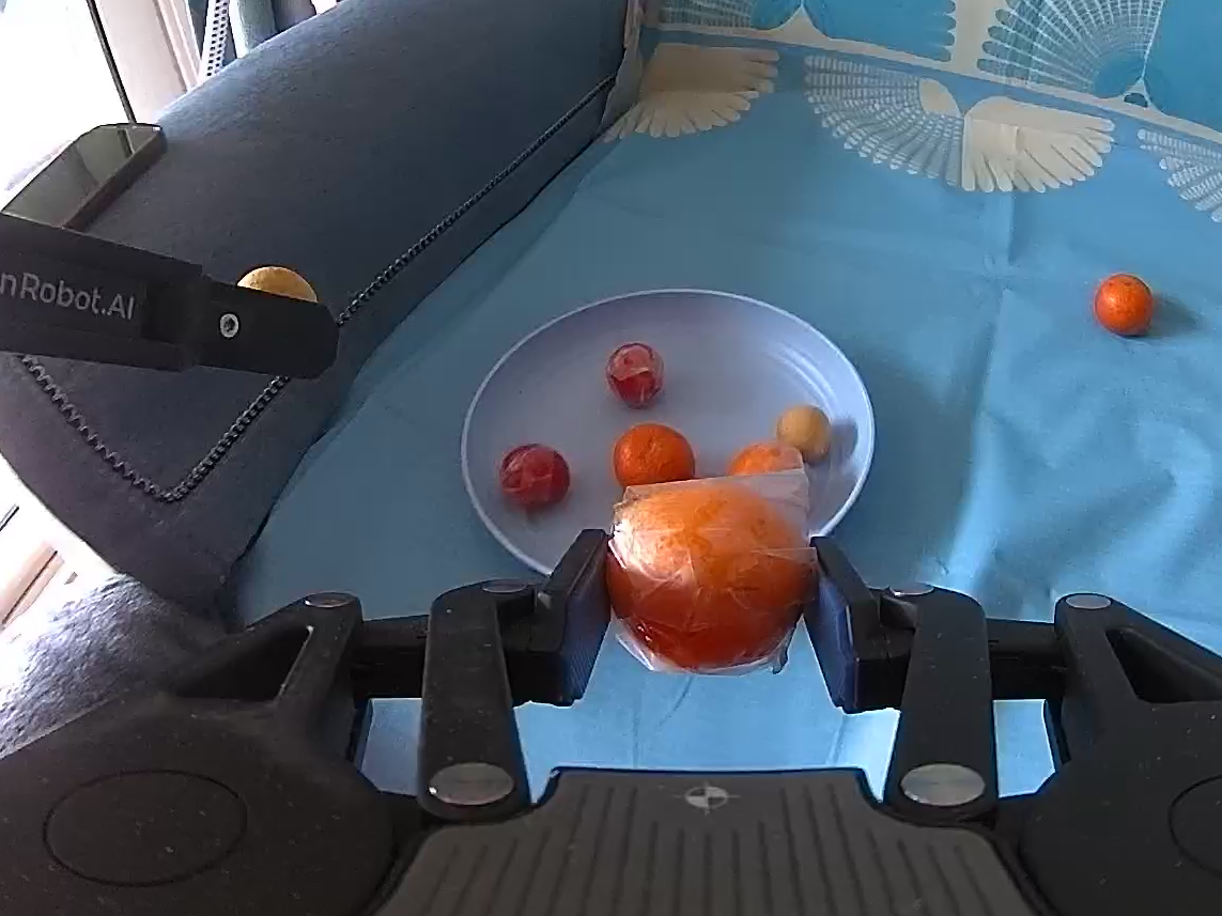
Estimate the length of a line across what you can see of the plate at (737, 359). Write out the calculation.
Actual span ≈ 20.0 cm
Edge pixels: (462, 451), (867, 394)
Span in pixels = √((867 - 462)² + (451 - 394)²) = 409 px
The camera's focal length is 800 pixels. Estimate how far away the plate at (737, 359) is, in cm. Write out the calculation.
Depth = focal length · actual span / span in pixels = 800 · 20.0 / 409 = 39.1 cm
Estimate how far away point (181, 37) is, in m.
0.903
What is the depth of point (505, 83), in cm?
54.3
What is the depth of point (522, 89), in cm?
56.2
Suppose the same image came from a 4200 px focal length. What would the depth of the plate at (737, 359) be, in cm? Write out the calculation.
Depth = focal length · actual span / span in pixels = 4200 · 20.0 / 409 = 205.4 cm
